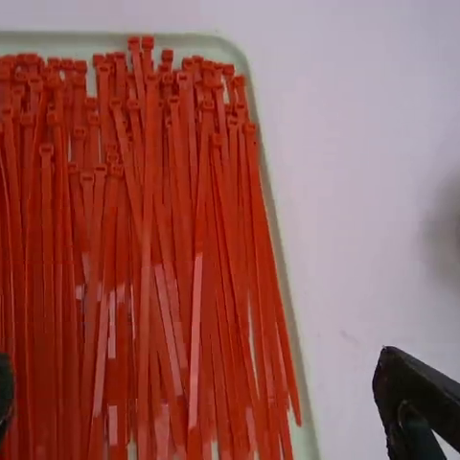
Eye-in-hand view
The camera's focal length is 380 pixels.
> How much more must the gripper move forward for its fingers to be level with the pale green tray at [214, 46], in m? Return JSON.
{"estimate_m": 0.274}
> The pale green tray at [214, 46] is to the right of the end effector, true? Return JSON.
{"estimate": true}
